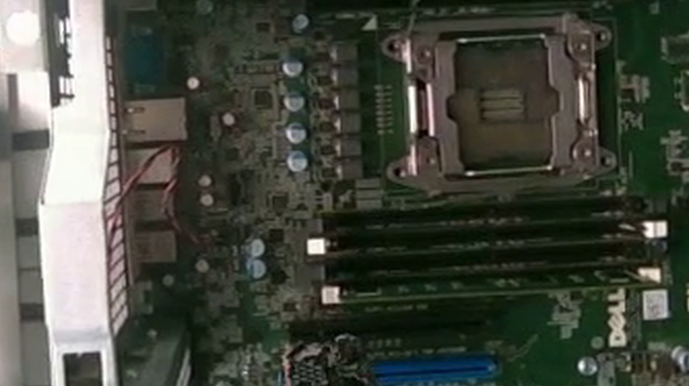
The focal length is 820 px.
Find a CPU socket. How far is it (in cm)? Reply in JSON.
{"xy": [504, 89], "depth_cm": 35.9}
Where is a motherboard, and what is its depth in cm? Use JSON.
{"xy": [467, 159], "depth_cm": 35.9}
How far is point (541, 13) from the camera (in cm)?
36.0
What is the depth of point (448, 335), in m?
0.364
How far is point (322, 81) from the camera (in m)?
0.356
